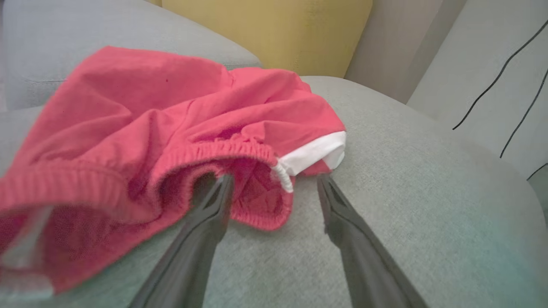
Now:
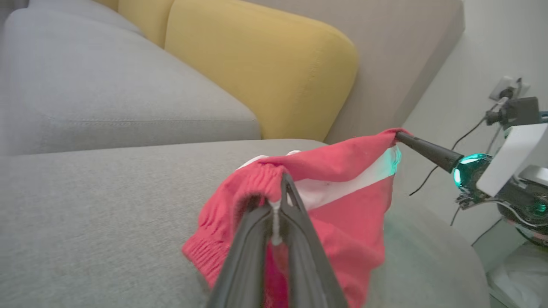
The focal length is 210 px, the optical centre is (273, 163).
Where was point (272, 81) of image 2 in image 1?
[271, 13]
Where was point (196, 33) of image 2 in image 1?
out of view
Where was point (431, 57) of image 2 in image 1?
out of view
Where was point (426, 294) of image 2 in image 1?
[457, 228]
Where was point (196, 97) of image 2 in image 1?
[186, 43]
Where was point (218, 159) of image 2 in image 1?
hidden
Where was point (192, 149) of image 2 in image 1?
hidden
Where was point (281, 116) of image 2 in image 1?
[287, 54]
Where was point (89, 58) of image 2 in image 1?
[72, 21]
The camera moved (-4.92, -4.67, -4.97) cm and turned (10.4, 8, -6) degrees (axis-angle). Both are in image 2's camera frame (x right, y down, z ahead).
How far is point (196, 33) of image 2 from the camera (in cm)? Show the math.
In image 1: out of view, so can't triangulate
Estimated depth ≈ 102.1 cm
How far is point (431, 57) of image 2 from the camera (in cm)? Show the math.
In image 1: out of view, so can't triangulate
Estimated depth ≈ 68.2 cm
